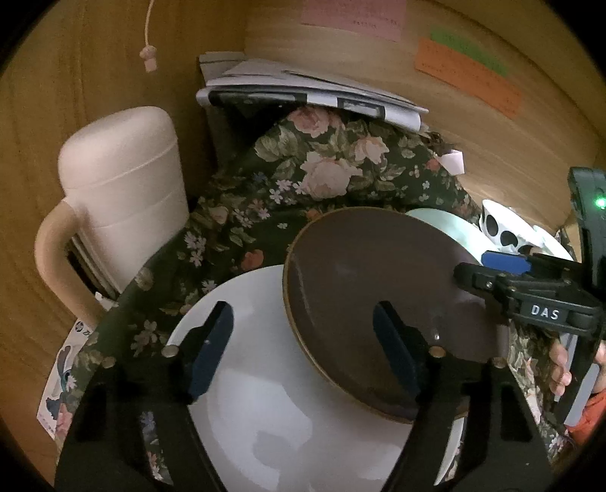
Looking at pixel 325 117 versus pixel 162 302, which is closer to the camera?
pixel 162 302

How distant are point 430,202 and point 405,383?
0.805 ft

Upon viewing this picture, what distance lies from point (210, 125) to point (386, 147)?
19.9cm

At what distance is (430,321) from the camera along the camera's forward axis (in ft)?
0.494

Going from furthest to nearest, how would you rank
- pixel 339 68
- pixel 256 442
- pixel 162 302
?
1. pixel 339 68
2. pixel 162 302
3. pixel 256 442

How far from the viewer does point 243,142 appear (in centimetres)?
28.2

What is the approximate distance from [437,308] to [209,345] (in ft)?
0.538

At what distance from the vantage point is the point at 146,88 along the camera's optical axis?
0.395ft

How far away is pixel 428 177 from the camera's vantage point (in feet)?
0.746

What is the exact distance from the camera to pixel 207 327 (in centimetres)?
9.0

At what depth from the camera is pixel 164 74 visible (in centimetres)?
13.2

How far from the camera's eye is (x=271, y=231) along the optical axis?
23.0 centimetres

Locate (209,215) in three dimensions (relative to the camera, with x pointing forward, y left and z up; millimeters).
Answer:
(177, 75, 25)

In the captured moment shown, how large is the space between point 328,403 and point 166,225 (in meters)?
0.146

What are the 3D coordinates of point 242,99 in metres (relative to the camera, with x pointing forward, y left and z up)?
(0.163, 0.050, 0.123)

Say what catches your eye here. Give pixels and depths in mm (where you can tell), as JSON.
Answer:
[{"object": "brown plate", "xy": [379, 288]}, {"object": "white plate", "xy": [265, 379], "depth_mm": 128}]

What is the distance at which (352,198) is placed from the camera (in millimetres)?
242

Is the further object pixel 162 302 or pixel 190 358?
pixel 162 302
